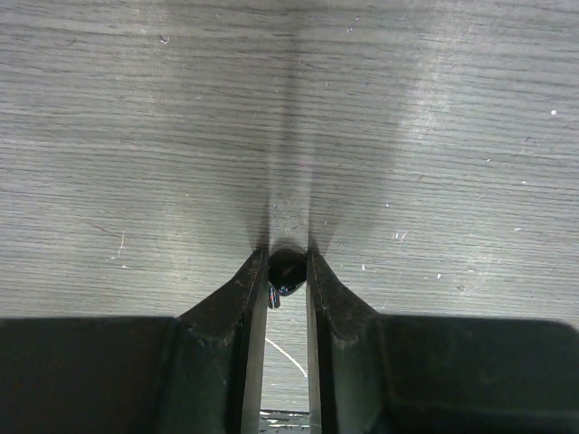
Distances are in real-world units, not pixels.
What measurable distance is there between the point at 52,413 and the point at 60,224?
131mm

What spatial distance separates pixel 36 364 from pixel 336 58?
0.301 feet

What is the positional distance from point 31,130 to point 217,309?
0.281ft

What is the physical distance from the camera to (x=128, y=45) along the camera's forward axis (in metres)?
0.093

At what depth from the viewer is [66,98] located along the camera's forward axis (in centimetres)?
10.3

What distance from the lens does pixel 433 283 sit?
0.522 feet

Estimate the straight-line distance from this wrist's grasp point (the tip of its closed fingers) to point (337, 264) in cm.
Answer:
2.3

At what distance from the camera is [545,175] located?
11.9cm

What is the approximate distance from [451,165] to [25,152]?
142 millimetres

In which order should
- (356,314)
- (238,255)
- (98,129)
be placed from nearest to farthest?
(356,314)
(98,129)
(238,255)

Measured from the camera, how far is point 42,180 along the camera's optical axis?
0.408ft

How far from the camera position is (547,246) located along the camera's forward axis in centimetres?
14.1

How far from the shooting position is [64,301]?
17.5 cm

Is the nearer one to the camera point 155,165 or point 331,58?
point 331,58

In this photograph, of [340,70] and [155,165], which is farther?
[155,165]

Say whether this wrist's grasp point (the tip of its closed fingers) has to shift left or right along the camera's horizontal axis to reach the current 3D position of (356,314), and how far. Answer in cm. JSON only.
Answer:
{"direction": "right", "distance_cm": 1.8}

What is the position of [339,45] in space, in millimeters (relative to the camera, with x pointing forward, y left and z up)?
(92, -13, 45)

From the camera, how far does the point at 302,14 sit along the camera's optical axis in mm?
88

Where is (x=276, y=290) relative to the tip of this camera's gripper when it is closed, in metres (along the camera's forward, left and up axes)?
(0.006, 0.004, -0.015)

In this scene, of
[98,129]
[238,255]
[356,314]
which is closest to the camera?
[356,314]

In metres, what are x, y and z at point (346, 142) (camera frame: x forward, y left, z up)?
(0.112, -0.018, 0.024)

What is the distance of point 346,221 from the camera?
0.135m

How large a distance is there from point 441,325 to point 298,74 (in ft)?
0.269

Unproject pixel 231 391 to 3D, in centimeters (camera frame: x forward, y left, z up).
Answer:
(6.1, 1.0, -3.0)

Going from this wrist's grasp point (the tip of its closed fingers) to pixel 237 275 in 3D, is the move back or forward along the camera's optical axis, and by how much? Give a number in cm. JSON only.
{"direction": "back", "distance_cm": 3.6}

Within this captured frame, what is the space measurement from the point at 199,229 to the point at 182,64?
6.3 cm

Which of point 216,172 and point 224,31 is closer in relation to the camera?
point 224,31
